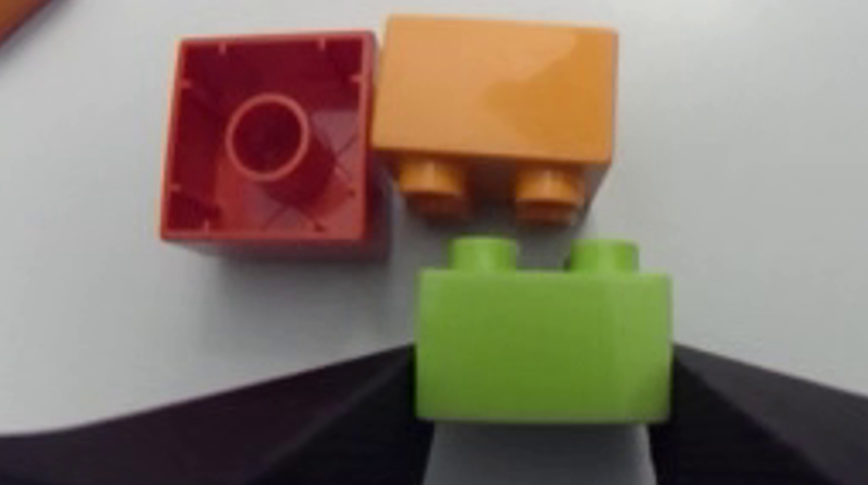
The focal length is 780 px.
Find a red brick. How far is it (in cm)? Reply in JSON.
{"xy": [271, 148], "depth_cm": 11.6}
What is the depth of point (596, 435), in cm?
11.9
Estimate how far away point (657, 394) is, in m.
0.094
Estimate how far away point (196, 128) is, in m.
0.113
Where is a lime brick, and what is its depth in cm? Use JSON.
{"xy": [545, 322], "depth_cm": 9.5}
